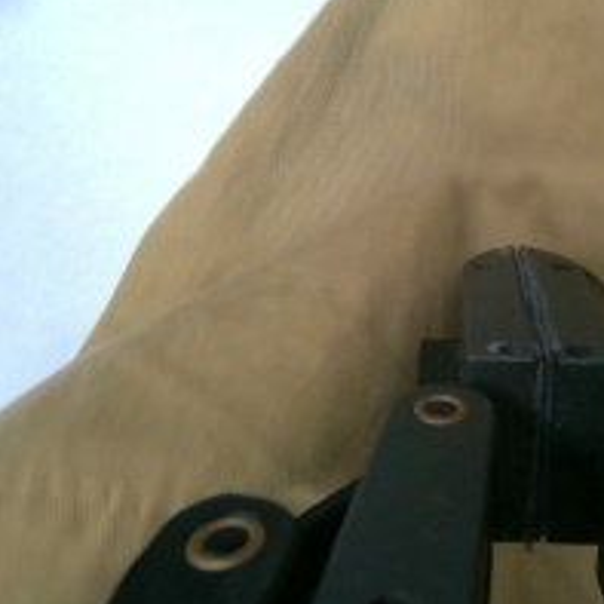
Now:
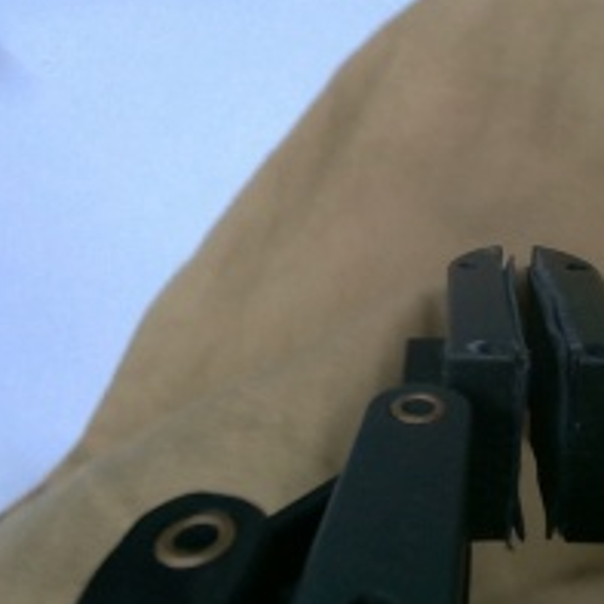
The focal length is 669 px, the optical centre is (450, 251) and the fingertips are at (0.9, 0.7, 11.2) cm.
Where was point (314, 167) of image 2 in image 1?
[328, 73]
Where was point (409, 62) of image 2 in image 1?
out of view
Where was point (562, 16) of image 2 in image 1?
out of view
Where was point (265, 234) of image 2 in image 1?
[275, 147]
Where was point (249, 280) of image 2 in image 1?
[257, 188]
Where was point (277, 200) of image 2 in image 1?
[288, 111]
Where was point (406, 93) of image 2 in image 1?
out of view
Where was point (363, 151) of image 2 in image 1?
[382, 55]
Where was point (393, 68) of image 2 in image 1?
out of view
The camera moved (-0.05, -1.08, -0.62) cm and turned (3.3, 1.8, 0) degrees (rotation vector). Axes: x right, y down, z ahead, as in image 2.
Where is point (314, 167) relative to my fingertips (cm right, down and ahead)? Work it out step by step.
Same point in image 1: (328, 73)
Lens distortion: small
Without the rotation = (328, 73) rotated by (-3.3, -1.8, 0) degrees = (308, 113)
Disparity in y = 113 - 167 = -54 px
Pixels from centre = 113 - 251 = -138 px
Depth = (focal length × move down - pixels from centre × move ahead) / disparity = (669 × (-1.08) - (-138) × (-0.62)) / (-54) = (-722.52 - 85.56) / (-54) = -808.08 / (-54) = 15.0 cm
Right of the camera = (x - centre x) × depth / focal length = (314 - 450) × 15.0 / 669 = -3.0 cm
Down from the camera = (y - centre y) × depth / focal length = (167 - 251) × 15.0 / 669 = -1.9 cm
Offset = (right, down, depth) - fingertips = (-3.0, -1.9, 15.0) - (0.9, 0.7, 11.2) = (-3.9, -2.6, 3.8) cm
Between the fingers? no
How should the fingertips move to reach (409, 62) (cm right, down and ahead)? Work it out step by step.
Same point in image 1: out of view, so can't triangulate
Depth ≈ 15.2 cm
Right of the camera = (x - centre x) × depth / focal length = (409 - 450) × 15.2 / 669 = -0.9 cm
Down from the camera = (y - centre y) × depth / focal length = (62 - 251) × 15.2 / 669 = -4.3 cm
Offset = (right, down, depth) - fingertips = (-0.9, -4.3, 15.2) - (0.9, 0.7, 11.2) = (-1.8, -5.0, 4.0) cm
Between the fingers? no
